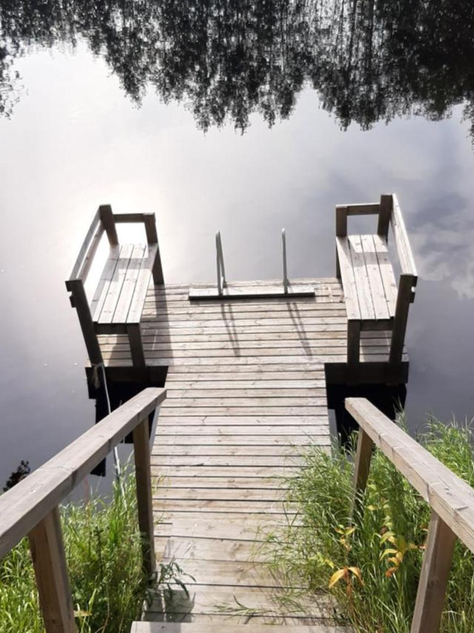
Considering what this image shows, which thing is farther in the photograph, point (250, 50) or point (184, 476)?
point (250, 50)

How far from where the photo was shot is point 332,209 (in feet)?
35.8

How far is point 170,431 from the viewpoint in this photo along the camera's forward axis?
6.33 meters

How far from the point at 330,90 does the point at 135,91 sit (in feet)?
13.4

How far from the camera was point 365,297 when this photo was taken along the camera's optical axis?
24.1 feet

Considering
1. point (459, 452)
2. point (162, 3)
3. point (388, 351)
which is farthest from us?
point (162, 3)

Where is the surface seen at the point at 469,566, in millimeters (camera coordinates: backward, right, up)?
(-3248, 1049, -1125)

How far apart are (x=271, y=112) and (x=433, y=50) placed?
437 centimetres

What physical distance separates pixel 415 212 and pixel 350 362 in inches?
168

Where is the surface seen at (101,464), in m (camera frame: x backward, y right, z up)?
(-7.25, -1.33, -1.46)

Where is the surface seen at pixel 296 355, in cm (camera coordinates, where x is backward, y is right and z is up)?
(-741, 61, -39)

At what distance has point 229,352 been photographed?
24.7ft

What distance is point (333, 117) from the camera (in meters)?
13.9

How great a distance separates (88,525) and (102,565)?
44 centimetres

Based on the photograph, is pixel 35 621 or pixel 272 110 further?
pixel 272 110

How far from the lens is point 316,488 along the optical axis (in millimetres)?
4275

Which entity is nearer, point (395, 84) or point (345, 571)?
point (345, 571)

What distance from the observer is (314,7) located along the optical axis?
1889cm

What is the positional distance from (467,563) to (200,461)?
282cm

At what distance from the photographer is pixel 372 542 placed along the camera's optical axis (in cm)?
345

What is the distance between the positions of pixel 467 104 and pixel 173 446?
1059 cm

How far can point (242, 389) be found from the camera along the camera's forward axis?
694 cm

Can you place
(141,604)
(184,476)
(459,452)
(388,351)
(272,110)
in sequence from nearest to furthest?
(141,604) < (459,452) < (184,476) < (388,351) < (272,110)
